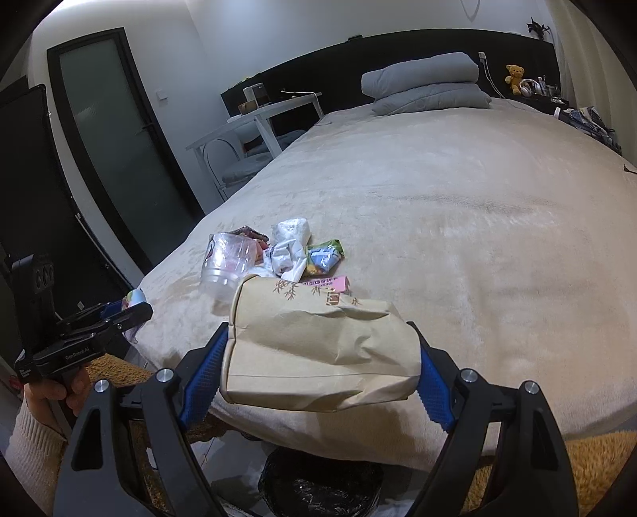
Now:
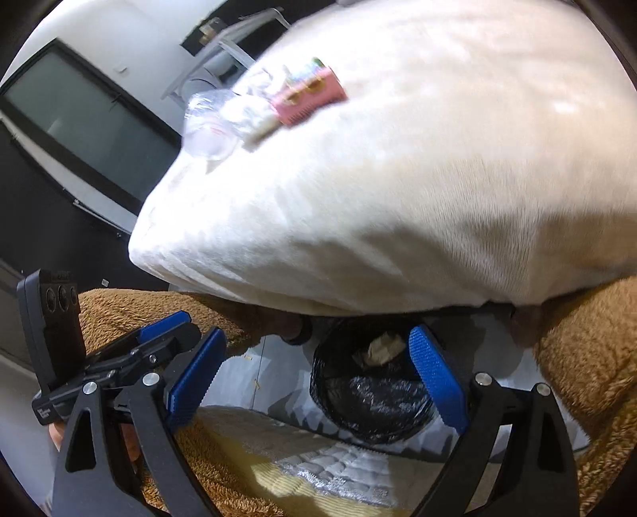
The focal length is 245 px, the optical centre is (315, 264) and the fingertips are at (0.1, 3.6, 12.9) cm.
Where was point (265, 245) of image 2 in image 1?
[259, 416]
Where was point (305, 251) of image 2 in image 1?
[288, 429]
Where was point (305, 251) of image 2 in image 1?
[287, 429]
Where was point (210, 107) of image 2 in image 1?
[231, 259]
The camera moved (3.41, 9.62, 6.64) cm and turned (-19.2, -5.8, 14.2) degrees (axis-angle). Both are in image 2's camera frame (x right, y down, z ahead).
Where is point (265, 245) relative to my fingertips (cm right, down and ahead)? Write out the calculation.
In image 1: (259, 416)
Lens distortion: too large to triangulate
Depth by eye: about 18.4 cm
Right of the camera = (x - centre x) * depth / focal length = (265 - 315) * 18.4 / 245 = -3.8 cm
Down from the camera = (y - centre y) * depth / focal length = (245 - 264) * 18.4 / 245 = -1.4 cm
From the fingertips = (right, down, depth) - fingertips = (-3.8, -1.4, 18.4) - (0.1, 3.6, 12.9) = (-3.9, -5.0, 5.5) cm
Between the fingers? no
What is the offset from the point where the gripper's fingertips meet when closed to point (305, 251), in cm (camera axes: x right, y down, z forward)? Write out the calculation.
In image 1: (288, 429)
Lens distortion: too large to triangulate
Depth by eye: about 17.3 cm
Right of the camera = (x - centre x) * depth / focal length = (305 - 315) * 17.3 / 245 = -0.7 cm
Down from the camera = (y - centre y) * depth / focal length = (251 - 264) * 17.3 / 245 = -0.9 cm
From the fingertips = (right, down, depth) - fingertips = (-0.7, -0.9, 17.3) - (0.1, 3.6, 12.9) = (-0.8, -4.5, 4.4) cm
Between the fingers? no
